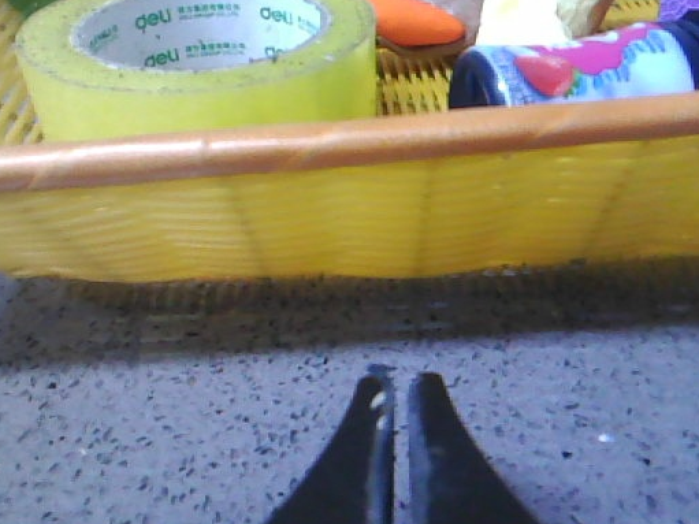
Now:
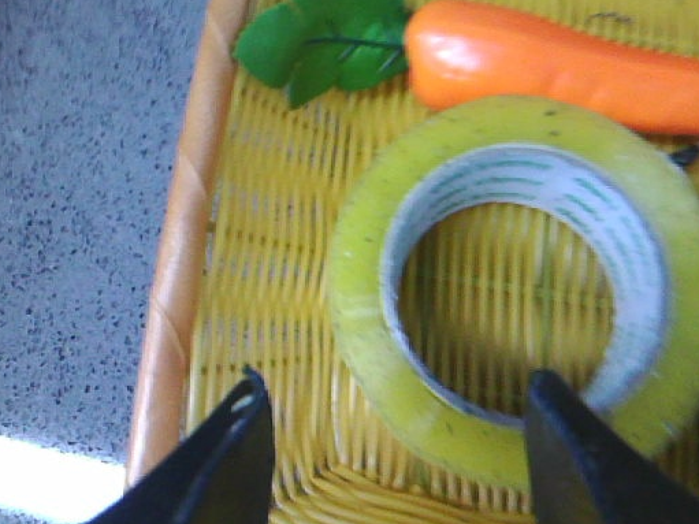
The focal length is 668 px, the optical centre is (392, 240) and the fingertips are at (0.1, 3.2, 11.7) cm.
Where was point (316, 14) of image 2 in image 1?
out of view
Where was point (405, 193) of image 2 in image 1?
[85, 11]
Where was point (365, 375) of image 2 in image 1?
[45, 59]
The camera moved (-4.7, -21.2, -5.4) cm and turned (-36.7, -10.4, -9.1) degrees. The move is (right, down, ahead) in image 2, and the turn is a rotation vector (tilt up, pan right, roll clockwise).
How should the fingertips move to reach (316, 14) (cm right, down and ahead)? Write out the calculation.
In image 1: out of view, so can't triangulate
Depth ~ 22.3 cm
Right of the camera = (x - centre x) * depth / focal length = (316 - 392) * 22.3 / 668 = -2.5 cm
Down from the camera = (y - centre y) * depth / focal length = (14 - 240) * 22.3 / 668 = -7.5 cm
Offset = (right, down, depth) - fingertips = (-2.5, -7.5, 22.3) - (0.1, 3.2, 11.7) = (-2.6, -10.7, 10.6) cm
Between the fingers? no
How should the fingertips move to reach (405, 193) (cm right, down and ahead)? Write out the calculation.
In image 1: (85, 11)
Lens distortion: small
Without the rotation = (85, 11) rotated by (36.7, 10.4, 9.1) degrees = (182, -753)
Shift in y = -753 - 193 = -946 px
Pixels from centre = -753 - 240 = -993 px
Depth = (focal length * move down - pixels from centre * move ahead) / shift = (668 * (-21.2) - (-993) * (-5.4)) / (-946) = (-14161.6 - 5362.2) / (-946) = -19523.8 / (-946) = 20.6 cm
Right of the camera = (x - centre x) * depth / focal length = (405 - 392) * 20.6 / 668 = 0.4 cm
Down from the camera = (y - centre y) * depth / focal length = (193 - 240) * 20.6 / 668 = -1.4 cm
Offset = (right, down, depth) - fingertips = (0.4, -1.4, 20.6) - (0.1, 3.2, 11.7) = (0.3, -4.6, 8.9) cm
Between the fingers? no
